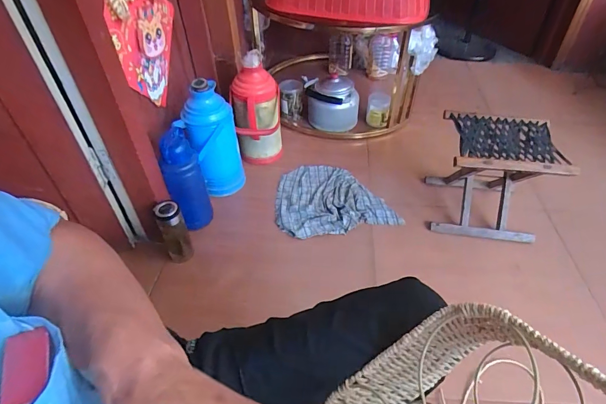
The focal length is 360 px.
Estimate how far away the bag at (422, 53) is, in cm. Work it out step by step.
Edges: (424, 25), (421, 75)
Actual size ≈ 18.5 cm
Size in pixels = √((424 - 421)² + (75 - 25)²) = 50 px
Depth = focal length · actual size / size in pixels = 360 · 18.5 / 50 = 133.2 cm
